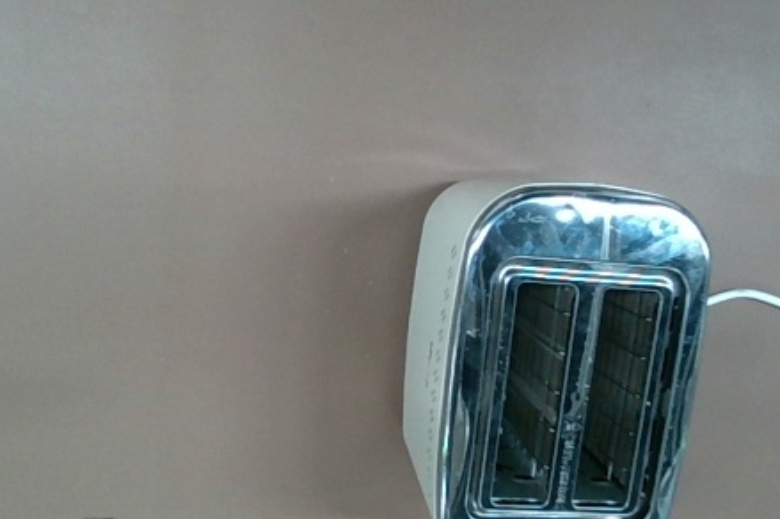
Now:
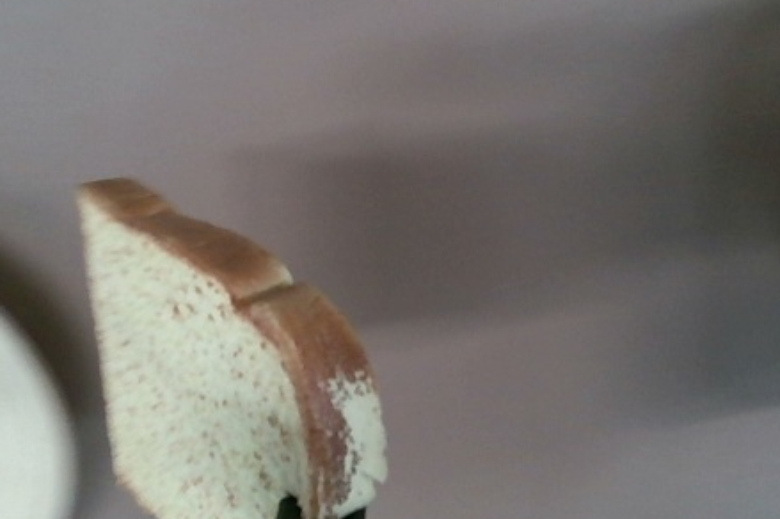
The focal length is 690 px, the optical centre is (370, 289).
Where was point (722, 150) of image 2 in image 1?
[329, 304]
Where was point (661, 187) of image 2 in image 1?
[284, 320]
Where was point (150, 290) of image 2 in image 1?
out of view
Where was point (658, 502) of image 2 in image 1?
out of view
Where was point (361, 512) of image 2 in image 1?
on the gripper
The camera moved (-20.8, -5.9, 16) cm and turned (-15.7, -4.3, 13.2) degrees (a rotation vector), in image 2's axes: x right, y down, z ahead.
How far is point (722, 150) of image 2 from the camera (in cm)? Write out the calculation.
In image 1: (329, 304)
Lens distortion: small
Without the rotation = (329, 304) rotated by (15.7, 4.3, -13.2) degrees = (363, 116)
Shift in x = 363 - 722 = -359 px
Pixels from centre = 363 - 370 = -7 px
Depth = (focal length * move right - pixels from centre * move ahead) / shift = (690 * (-20.8) - (-7) * 16) / (-359) = (-14352 - (-112)) / (-359) = -14240 / (-359) = 39.7 cm
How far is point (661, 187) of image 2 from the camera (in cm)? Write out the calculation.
In image 1: (284, 320)
Lens distortion: small
Without the rotation = (284, 320) rotated by (15.7, 4.3, -13.2) degrees = (322, 144)
Shift in x = 322 - 661 = -339 px
Pixels from centre = 322 - 370 = -48 px
Depth = (focal length * move right - pixels from centre * move ahead) / shift = (690 * (-20.8) - (-48) * 16) / (-339) = (-14352 - (-768)) / (-339) = -13584 / (-339) = 40.1 cm
